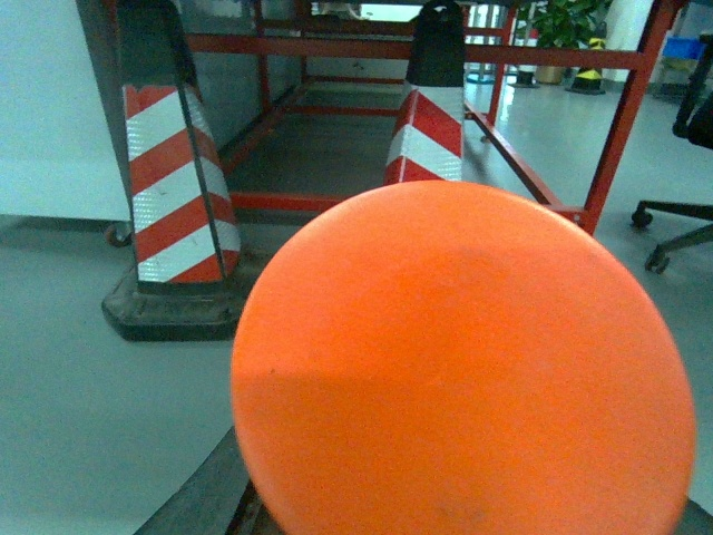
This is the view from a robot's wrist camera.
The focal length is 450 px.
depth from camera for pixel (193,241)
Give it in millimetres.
~942 mm
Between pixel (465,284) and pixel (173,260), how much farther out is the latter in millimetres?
~880 mm
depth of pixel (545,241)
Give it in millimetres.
~77 mm
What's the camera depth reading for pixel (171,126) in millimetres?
~838 mm
